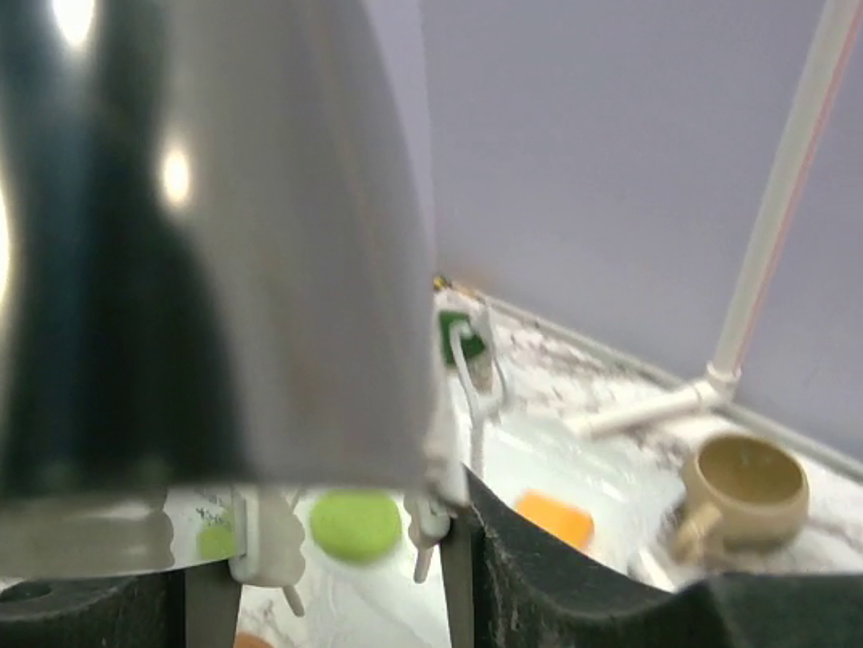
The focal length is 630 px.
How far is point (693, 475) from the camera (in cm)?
52.7
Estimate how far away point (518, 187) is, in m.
0.78
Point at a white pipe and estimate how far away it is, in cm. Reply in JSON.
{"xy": [831, 47], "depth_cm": 45.8}
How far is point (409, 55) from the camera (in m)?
0.77
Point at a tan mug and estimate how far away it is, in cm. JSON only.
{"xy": [746, 478], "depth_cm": 55.2}
